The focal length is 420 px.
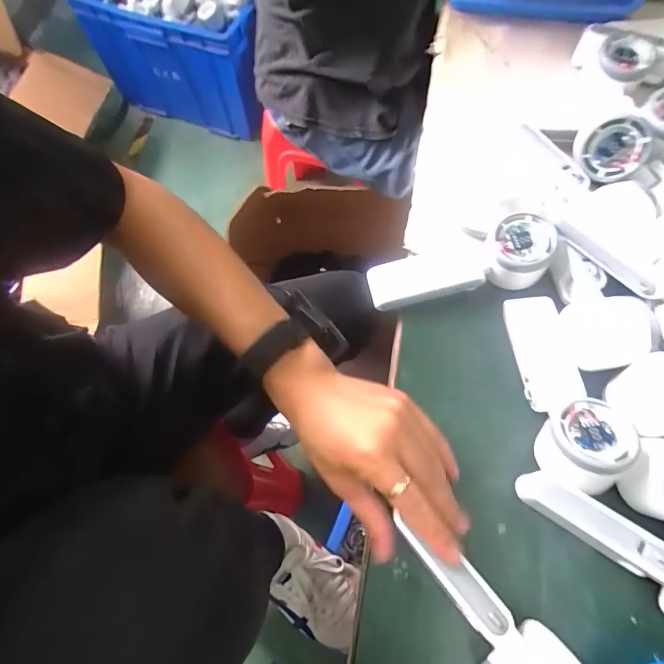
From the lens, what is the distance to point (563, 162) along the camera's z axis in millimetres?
406

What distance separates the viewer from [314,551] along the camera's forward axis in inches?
22.61

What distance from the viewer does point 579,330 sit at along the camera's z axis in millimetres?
368

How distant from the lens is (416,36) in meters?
0.612

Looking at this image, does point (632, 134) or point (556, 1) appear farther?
point (556, 1)

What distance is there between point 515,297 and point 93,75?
1.707 m

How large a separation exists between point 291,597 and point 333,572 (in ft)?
0.213

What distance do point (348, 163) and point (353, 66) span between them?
16.2 cm

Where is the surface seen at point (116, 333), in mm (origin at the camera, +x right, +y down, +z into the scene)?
(-294, 2, 569)

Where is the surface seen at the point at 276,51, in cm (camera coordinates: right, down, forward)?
(-9.8, -49.3, 73.2)

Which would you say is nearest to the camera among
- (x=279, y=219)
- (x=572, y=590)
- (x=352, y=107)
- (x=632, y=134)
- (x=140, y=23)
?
(x=572, y=590)

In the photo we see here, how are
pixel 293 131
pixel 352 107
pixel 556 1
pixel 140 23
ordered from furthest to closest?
pixel 140 23 → pixel 293 131 → pixel 352 107 → pixel 556 1

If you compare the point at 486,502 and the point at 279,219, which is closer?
the point at 486,502

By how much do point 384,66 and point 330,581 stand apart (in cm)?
78.9

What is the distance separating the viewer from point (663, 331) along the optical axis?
339 millimetres

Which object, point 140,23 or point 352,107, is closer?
point 352,107

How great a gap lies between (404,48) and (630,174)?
1.385 feet

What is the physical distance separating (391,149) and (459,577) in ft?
2.193

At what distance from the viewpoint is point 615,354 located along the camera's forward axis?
1.150 feet

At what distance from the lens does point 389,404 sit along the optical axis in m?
0.303

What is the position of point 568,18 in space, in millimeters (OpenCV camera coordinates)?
(306, -406, 538)

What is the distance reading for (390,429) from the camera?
0.283 m

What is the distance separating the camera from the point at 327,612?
0.555 metres
